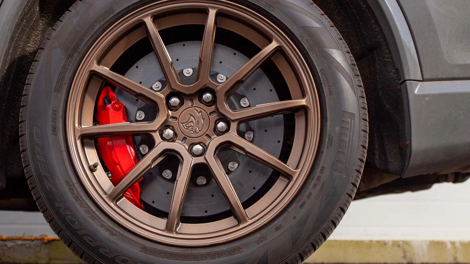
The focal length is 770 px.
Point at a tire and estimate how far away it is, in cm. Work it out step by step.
Position in the image: (218, 255)
Opposite edges: (22, 148), (365, 120)
Span in the image = √((365 − 22)² + (148 − 120)²) = 344 px
Real span ≈ 76.8 cm
Distance from the camera = focal length × real span / span in the image = 770 × 76.8 / 344 = 171.9 cm
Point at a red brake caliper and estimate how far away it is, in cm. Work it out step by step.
Position in the image: (116, 144)
Opposite edges: (104, 88), (138, 206)
Span in the image = √((138 − 104)² + (206 − 88)²) = 123 px
Real span ≈ 28.9 cm
Distance from the camera = focal length × real span / span in the image = 770 × 28.9 / 123 = 180.9 cm
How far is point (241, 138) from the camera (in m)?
1.747
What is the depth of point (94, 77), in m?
1.784
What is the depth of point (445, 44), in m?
1.724
